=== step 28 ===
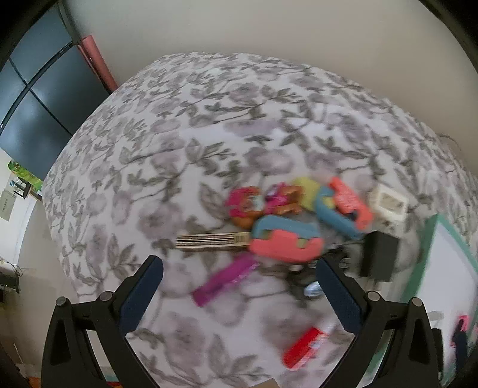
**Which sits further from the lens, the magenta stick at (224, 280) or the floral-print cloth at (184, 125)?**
the floral-print cloth

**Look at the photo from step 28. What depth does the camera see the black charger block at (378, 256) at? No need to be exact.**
6 inches

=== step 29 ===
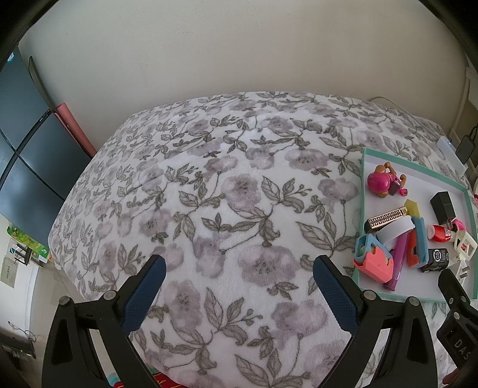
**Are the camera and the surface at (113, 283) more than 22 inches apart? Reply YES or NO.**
NO

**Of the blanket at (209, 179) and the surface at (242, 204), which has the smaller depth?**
the surface at (242, 204)

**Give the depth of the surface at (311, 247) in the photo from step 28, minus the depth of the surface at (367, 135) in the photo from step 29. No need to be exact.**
-5 inches

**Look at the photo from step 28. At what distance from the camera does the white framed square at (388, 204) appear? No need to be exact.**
7 inches

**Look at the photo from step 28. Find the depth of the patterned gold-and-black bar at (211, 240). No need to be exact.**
7 inches

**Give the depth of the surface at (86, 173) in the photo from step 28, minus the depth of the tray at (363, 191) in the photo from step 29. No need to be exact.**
3 inches

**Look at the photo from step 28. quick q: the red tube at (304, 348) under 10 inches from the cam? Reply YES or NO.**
YES

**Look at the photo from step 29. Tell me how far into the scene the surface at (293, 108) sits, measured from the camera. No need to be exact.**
16 inches

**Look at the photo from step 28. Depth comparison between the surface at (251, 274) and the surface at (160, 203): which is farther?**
the surface at (160, 203)

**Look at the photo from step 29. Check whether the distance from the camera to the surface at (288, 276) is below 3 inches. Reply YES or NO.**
NO

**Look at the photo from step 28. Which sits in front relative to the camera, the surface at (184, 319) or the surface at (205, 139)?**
the surface at (184, 319)

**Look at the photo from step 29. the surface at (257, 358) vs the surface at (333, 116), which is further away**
the surface at (333, 116)

